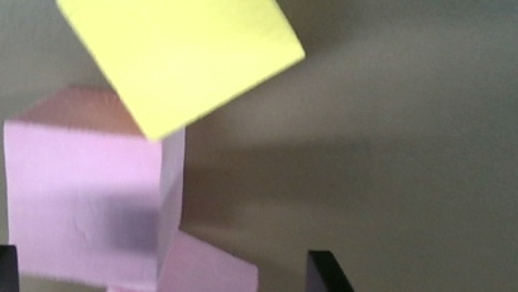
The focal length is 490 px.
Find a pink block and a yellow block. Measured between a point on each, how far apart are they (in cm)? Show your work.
Pink block: pixel (95, 188), depth ≈ 17.8 cm
Yellow block: pixel (177, 15), depth ≈ 15.4 cm
Gap across the image ≈ 6.7 cm
Depth gap = 17.8 − 15.4 = 2.4 cm
Straight-line distance = √(gap across the image² + depth gap²) = √(6.7² + 2.4²) = 7.1 cm
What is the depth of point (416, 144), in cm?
21.8
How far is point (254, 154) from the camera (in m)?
0.229
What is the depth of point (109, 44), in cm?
16.0
